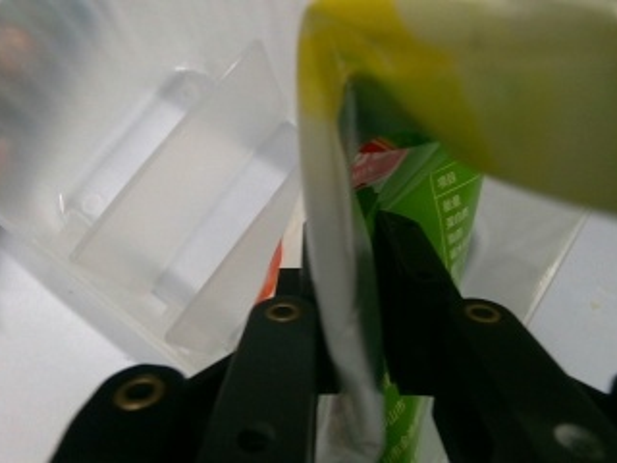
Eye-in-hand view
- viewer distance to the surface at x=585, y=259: 20.2 centimeters
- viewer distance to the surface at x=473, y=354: 6.5 centimeters
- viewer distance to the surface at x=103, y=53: 22.2 centimeters
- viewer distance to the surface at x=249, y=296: 21.2 centimeters
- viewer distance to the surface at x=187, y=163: 19.5 centimeters
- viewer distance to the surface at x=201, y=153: 19.9 centimeters
